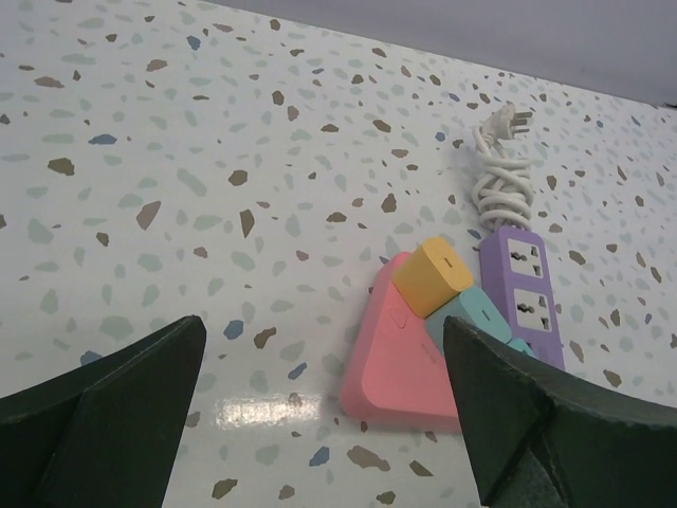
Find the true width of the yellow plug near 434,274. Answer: 49 millimetres
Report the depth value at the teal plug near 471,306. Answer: 270 millimetres
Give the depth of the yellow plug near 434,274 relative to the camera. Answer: 277 millimetres
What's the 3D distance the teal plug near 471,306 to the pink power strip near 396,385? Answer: 71 millimetres
